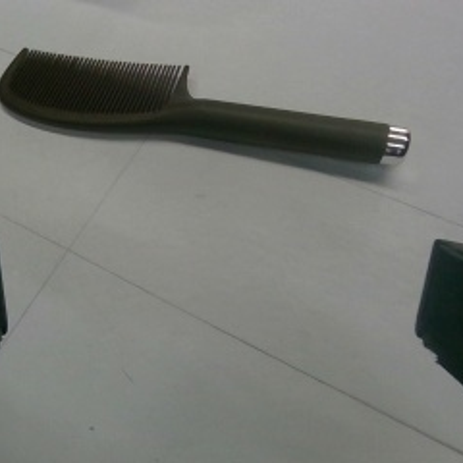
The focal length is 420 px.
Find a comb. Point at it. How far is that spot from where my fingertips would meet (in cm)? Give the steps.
Where the fingertips would meet: at (204, 255), depth ≈ 11.2 cm
Comb: at (74, 91), depth ≈ 23.2 cm
Forward = object depth − fingertip depth = 23.2 − 11.2 = 12.0 cm
Right of the fingertips ≈ -6.3 cm
Down from the fingertips ≈ -8.4 cm
Distance = √(forward² + right² + down²) = √(12.0² + (-6.3)² + (-8.4)²) = 15.9 cm
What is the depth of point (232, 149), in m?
0.215
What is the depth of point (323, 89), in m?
0.229
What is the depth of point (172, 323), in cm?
17.9
